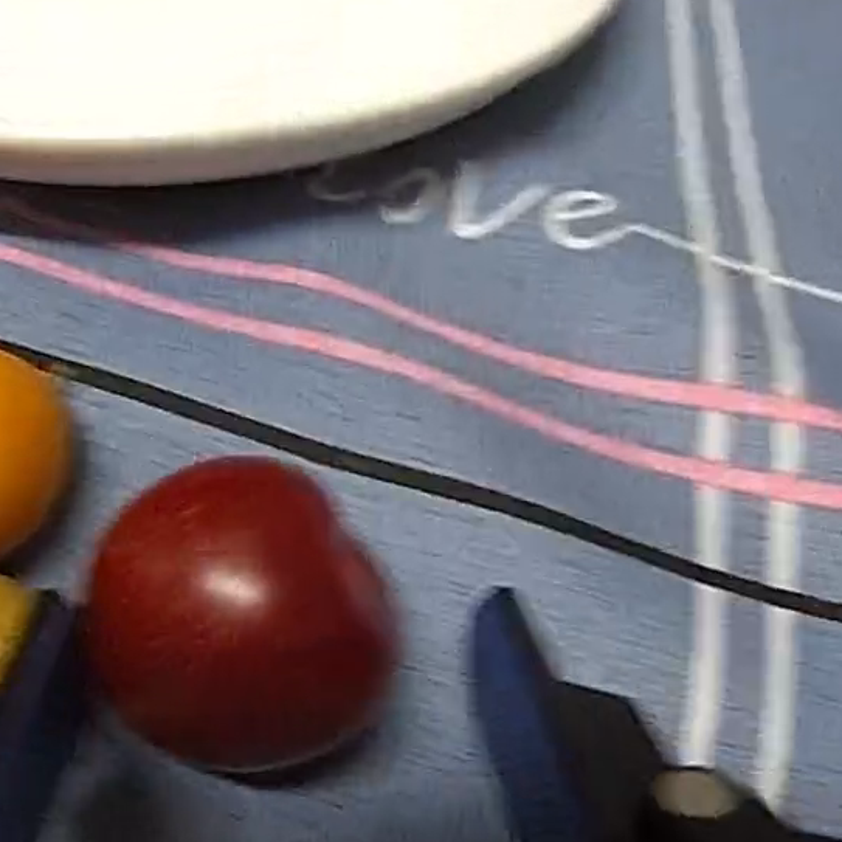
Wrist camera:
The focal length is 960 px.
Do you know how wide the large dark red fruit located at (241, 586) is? I'd estimate 3.7 cm.
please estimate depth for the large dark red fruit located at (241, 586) About 10.7 cm.
